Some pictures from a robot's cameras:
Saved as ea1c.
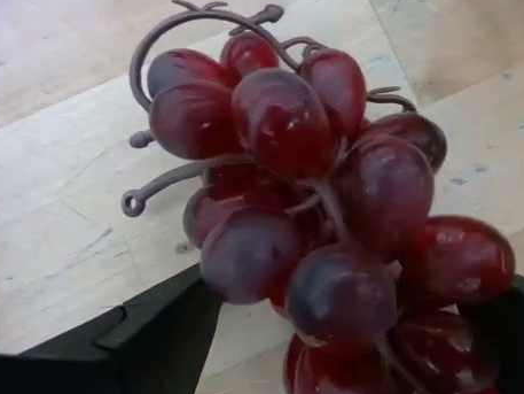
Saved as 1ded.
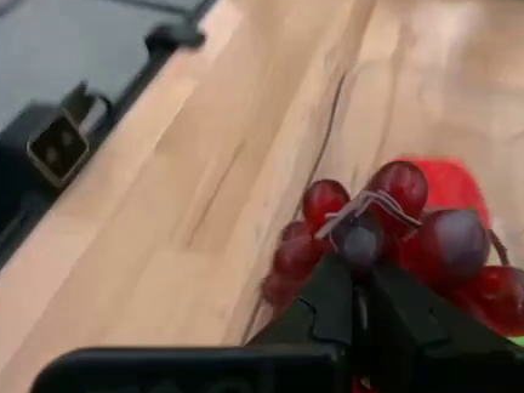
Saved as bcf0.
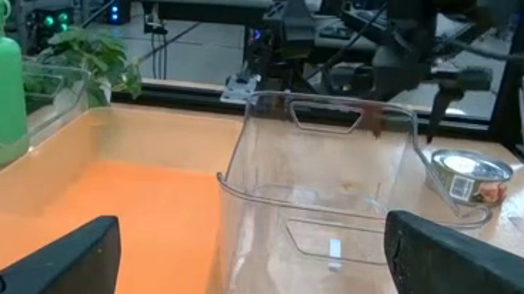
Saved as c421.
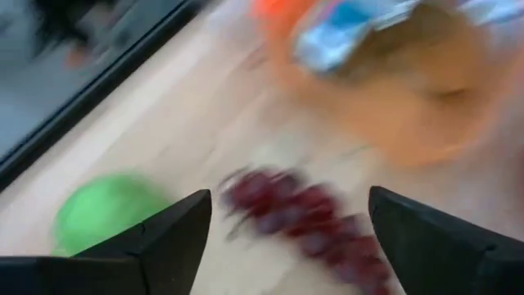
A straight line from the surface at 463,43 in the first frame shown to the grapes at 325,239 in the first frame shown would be 8.2 cm long.
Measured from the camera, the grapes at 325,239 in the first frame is 7.2 cm away.
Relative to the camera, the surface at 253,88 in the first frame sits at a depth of 6.8 cm.
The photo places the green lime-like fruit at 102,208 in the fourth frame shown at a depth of 19.6 cm.
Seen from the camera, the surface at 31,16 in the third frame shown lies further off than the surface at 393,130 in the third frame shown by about 256.1 cm.
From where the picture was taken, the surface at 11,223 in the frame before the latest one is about 29.9 cm away.
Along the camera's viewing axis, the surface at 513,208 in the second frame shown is 28.0 cm out.
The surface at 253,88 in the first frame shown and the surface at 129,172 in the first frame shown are 5.8 cm apart.
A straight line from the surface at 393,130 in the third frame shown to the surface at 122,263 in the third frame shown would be 30.8 cm long.
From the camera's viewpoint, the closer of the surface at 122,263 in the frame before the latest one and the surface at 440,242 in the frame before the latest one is the surface at 440,242 in the frame before the latest one.
